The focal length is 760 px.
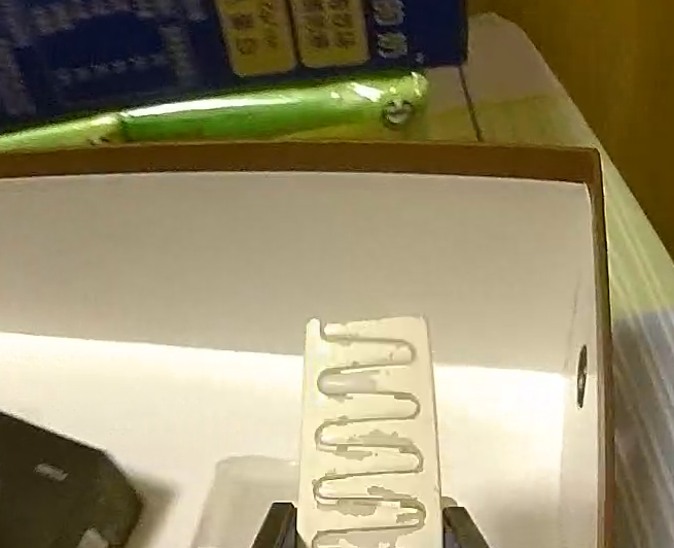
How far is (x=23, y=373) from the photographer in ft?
1.150

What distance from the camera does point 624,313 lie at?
1.081 ft

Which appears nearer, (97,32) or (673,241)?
(97,32)

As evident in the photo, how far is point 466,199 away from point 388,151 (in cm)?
3.0

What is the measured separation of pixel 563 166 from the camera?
0.759ft

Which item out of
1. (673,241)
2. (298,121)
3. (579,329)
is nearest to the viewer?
(579,329)

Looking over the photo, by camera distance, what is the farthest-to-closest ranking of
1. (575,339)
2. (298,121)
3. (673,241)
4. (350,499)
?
(673,241), (298,121), (575,339), (350,499)

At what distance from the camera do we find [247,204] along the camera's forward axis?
26.9 centimetres

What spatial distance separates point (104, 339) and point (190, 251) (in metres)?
0.090

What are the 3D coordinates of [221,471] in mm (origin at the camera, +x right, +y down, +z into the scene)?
(-46, 77, 295)

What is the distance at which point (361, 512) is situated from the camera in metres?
0.127

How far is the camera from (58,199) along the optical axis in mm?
286

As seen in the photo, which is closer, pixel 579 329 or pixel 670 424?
pixel 579 329

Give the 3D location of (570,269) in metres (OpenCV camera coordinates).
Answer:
(0.081, -0.002, 0.259)

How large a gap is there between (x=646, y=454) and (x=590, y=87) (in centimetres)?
38.6

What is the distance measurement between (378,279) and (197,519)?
0.117m

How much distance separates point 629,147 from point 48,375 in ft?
1.677

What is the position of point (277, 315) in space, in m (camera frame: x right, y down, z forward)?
(-0.024, 0.017, 0.312)

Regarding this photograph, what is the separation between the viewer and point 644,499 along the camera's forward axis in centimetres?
26.8

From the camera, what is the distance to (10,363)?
1.171 ft

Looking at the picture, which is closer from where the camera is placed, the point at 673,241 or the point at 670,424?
the point at 670,424

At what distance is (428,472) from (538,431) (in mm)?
176

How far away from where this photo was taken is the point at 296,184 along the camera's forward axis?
0.258 metres
